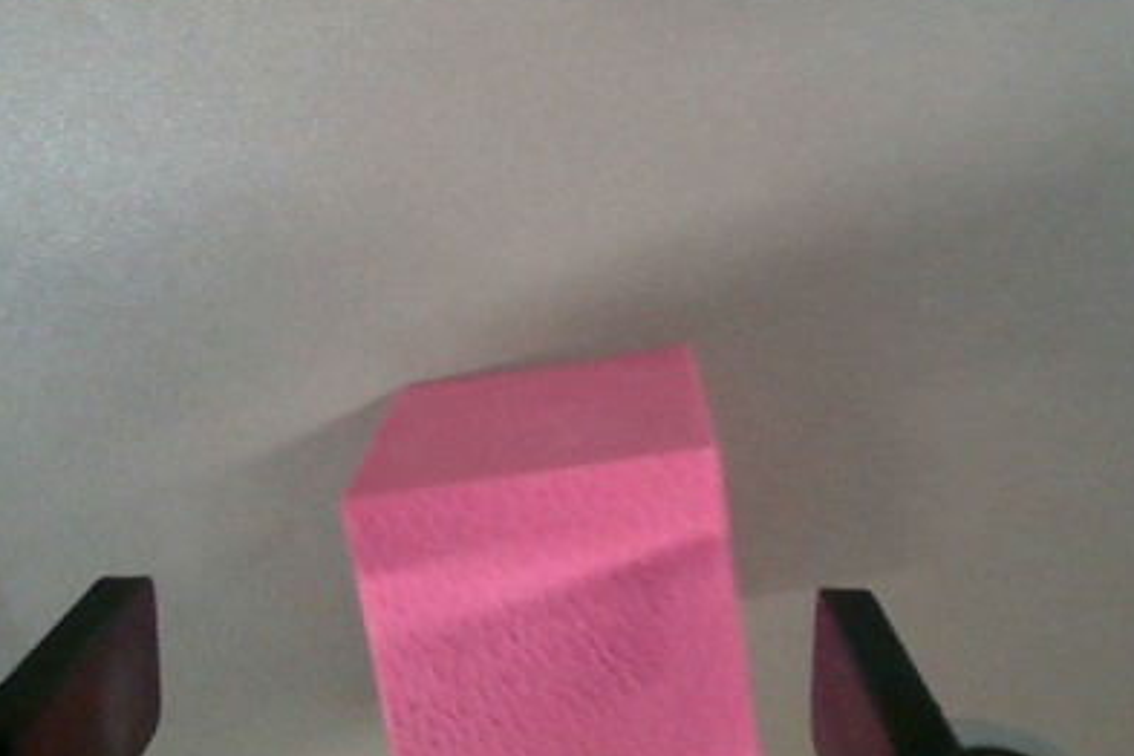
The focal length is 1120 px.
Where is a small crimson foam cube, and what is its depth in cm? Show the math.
Pixel: (532, 512)
Opposite edges: (365, 614), (731, 562)
Size in the image = √((731 - 365)² + (614 - 562)²) = 370 px
Real size ≈ 5.8 cm
Depth = focal length · real size / size in the image = 1120 · 5.8 / 370 = 17.6 cm
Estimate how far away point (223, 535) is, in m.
0.24
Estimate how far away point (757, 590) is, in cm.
23.9
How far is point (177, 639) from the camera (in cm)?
24.4
